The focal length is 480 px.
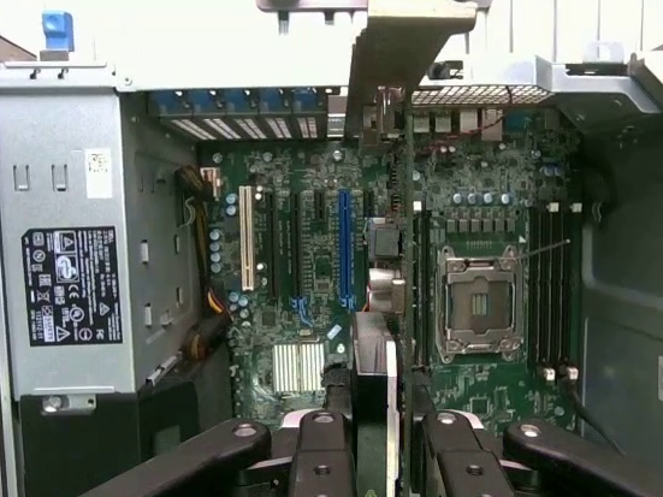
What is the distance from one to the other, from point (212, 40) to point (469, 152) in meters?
0.242

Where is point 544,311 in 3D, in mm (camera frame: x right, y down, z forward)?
(187, 55, 408)

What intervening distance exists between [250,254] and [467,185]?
19.2cm

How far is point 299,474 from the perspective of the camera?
0.086 m

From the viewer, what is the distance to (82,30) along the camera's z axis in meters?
0.410

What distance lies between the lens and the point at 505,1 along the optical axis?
41.0 centimetres

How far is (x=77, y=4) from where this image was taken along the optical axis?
0.408 m

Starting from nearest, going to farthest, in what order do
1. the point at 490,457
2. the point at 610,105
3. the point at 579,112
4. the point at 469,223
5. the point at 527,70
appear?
the point at 490,457 < the point at 527,70 < the point at 610,105 < the point at 579,112 < the point at 469,223

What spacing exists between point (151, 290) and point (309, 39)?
256 millimetres

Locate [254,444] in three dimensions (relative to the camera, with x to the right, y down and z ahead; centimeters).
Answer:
(-1.6, 4.1, 10.0)

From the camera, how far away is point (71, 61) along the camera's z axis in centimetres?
25.2

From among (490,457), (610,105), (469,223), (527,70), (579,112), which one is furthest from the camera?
(469,223)

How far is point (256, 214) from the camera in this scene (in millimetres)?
399

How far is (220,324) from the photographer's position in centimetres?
35.0

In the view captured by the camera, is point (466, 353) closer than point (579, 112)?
No

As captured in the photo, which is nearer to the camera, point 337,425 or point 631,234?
point 337,425

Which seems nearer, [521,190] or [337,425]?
[337,425]

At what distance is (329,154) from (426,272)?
0.130 m

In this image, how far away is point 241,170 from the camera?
399 mm

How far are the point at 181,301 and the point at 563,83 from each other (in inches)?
11.50

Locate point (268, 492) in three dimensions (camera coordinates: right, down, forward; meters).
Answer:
(-0.013, 0.052, 0.101)

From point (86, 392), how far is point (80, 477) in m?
0.049

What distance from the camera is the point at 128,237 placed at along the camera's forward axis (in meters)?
0.261
